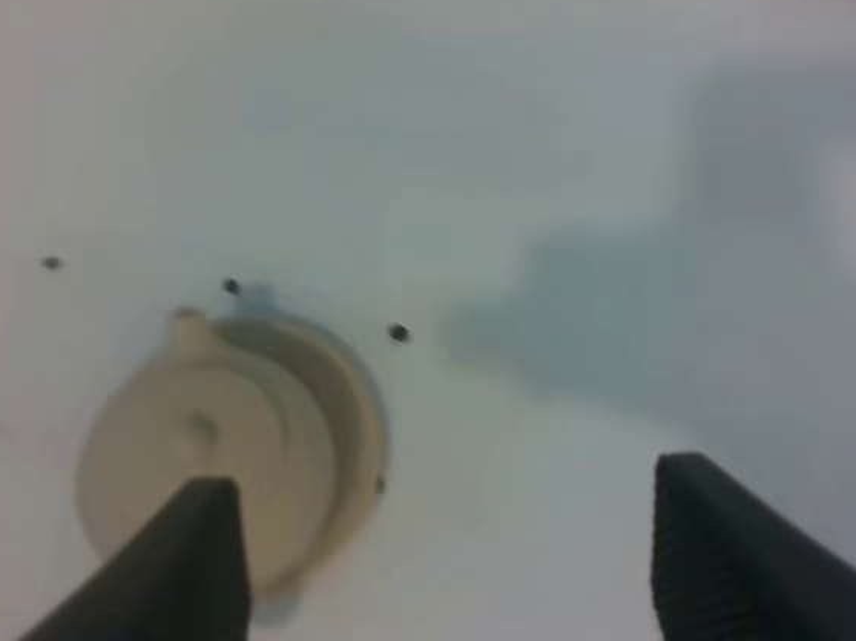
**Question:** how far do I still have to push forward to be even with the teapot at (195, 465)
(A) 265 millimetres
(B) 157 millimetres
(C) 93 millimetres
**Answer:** B

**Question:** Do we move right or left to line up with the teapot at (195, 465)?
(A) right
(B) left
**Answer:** B

